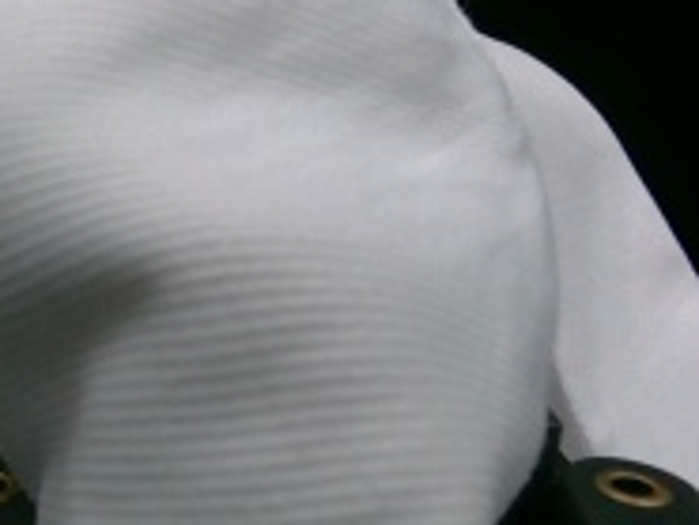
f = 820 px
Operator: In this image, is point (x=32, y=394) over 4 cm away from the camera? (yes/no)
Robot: Yes.
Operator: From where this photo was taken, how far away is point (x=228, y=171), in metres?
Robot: It's about 0.060 m away.
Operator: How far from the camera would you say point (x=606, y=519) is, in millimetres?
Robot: About 75 mm.
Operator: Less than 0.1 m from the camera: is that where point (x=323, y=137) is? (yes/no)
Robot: Yes.
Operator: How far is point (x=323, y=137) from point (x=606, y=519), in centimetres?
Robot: They're about 4.1 cm apart.
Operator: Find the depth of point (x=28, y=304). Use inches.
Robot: Somewhere near 2.3 in.
